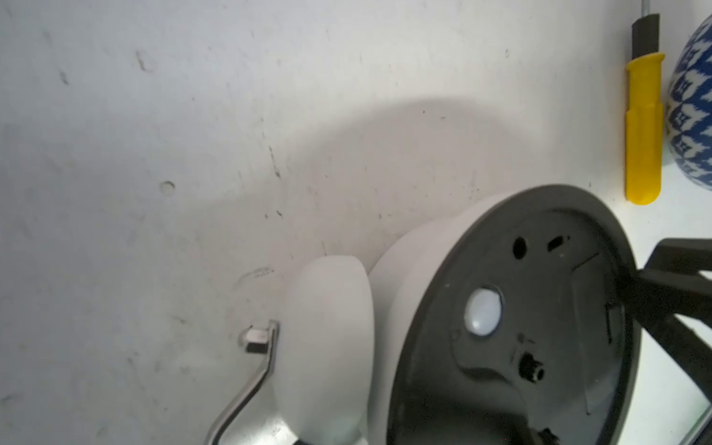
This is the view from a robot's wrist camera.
Order the spot at 344,48 and the spot at 503,202 by distance to the camera: which is closest?
The spot at 503,202.
please estimate depth for the spot at 216,65
No need to be exact.
~10 cm.
Where along the depth axis is the spot at 230,99, counting from the camera? No need to be exact.
~10 cm.
Which is closer: the spot at 430,163, the spot at 70,58?
The spot at 70,58.
Tell me the distance between the camera and the spot at 115,23. No need to be exact.
~9 cm.
Distance between the spot at 230,99 and the spot at 70,58 please
No need to be exact.
~4 cm.
Measure how far the spot at 115,23 and the spot at 503,202 are from each other. No need to be exact.
~11 cm.
